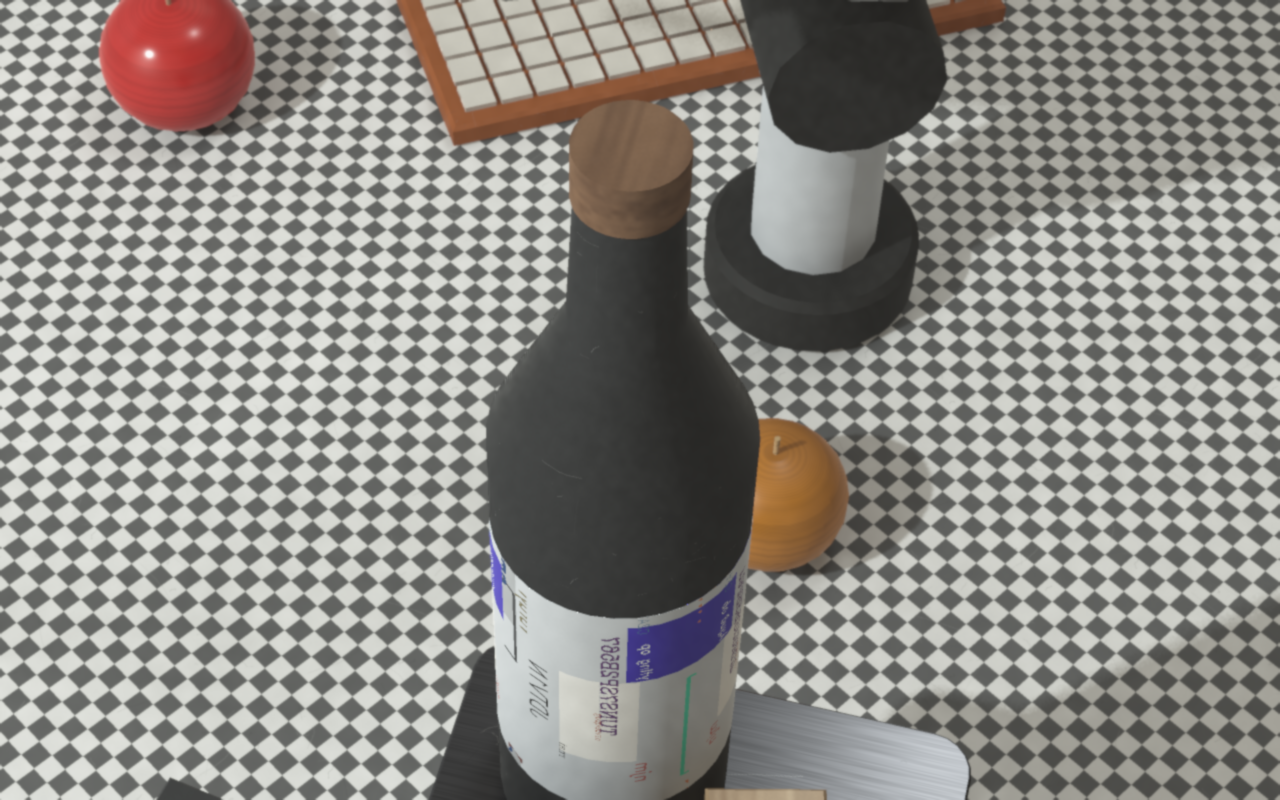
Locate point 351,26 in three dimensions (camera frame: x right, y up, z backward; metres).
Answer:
(-0.151, 0.195, -1.305)

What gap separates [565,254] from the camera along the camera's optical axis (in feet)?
3.979

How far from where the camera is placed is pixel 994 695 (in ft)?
3.499

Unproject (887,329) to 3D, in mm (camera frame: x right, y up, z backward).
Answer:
(118, 34, -1188)

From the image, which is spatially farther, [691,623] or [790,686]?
[790,686]

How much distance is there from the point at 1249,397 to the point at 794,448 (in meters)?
0.242

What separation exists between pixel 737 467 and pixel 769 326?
49.6cm

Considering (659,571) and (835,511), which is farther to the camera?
(835,511)

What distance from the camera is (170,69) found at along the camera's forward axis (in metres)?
1.205

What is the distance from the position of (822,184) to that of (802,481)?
0.142 metres

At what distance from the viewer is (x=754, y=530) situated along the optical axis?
3.481 feet

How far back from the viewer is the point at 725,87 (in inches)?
50.56

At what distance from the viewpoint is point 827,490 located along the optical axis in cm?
106.6

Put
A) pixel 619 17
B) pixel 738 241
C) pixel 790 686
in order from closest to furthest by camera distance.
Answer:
pixel 790 686, pixel 738 241, pixel 619 17

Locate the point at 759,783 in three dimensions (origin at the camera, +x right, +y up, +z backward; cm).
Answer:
(4.0, -12.8, -83.4)

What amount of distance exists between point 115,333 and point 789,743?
0.471m

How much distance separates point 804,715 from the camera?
0.850 meters

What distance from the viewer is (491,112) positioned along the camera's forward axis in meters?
1.250

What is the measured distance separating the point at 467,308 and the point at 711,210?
0.125 meters

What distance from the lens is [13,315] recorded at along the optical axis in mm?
1182

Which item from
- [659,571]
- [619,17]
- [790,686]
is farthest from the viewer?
[619,17]

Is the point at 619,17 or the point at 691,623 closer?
the point at 691,623

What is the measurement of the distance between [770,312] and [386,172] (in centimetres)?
21.8
